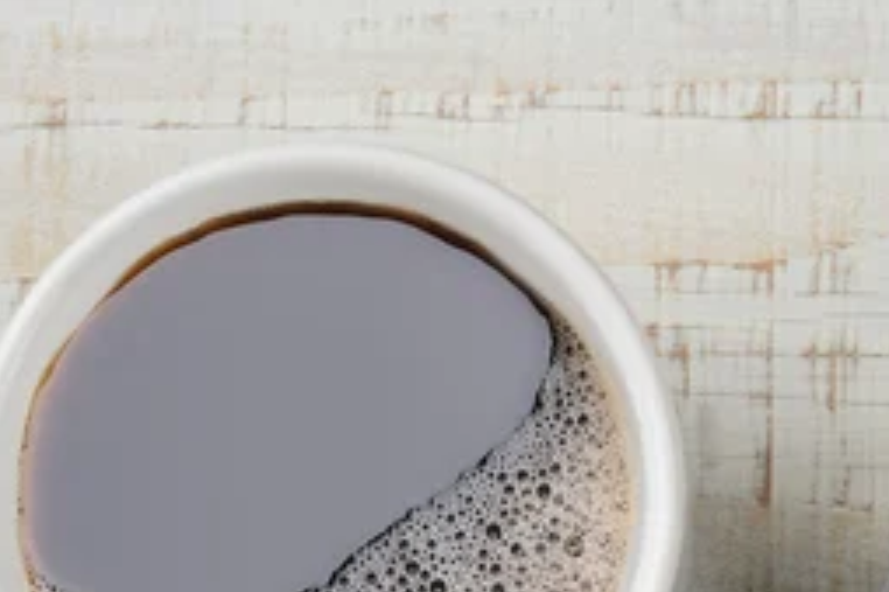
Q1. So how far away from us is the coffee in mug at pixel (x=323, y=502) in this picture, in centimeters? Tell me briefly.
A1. The coffee in mug at pixel (x=323, y=502) sits about 44 cm away.

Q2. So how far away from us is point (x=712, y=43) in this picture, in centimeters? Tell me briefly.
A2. Point (x=712, y=43) sits about 50 cm away.

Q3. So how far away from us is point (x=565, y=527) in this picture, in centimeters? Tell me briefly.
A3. Point (x=565, y=527) sits about 44 cm away.

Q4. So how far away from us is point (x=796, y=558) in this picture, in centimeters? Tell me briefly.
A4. Point (x=796, y=558) sits about 50 cm away.

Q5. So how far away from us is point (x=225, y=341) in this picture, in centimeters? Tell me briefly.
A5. Point (x=225, y=341) sits about 43 cm away.

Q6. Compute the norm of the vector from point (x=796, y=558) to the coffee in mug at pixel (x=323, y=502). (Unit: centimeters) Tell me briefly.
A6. My estimate is 9 cm.

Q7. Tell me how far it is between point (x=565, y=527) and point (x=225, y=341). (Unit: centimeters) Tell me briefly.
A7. About 5 cm apart.

